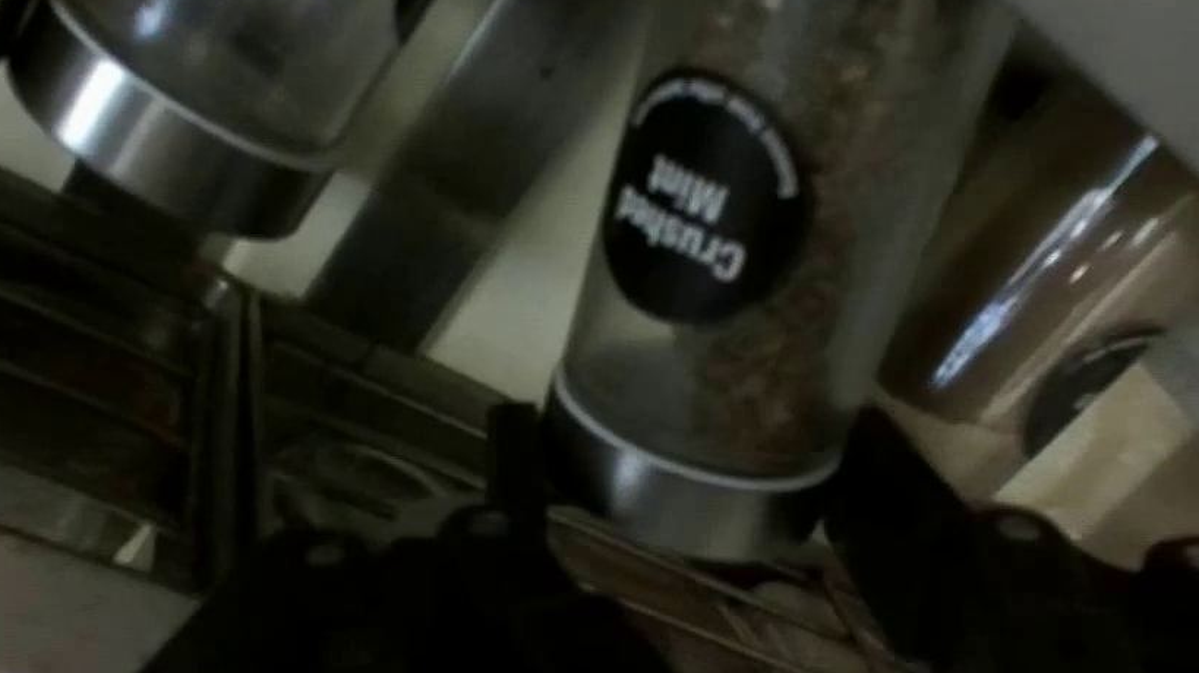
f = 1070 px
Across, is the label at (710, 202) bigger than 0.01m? yes
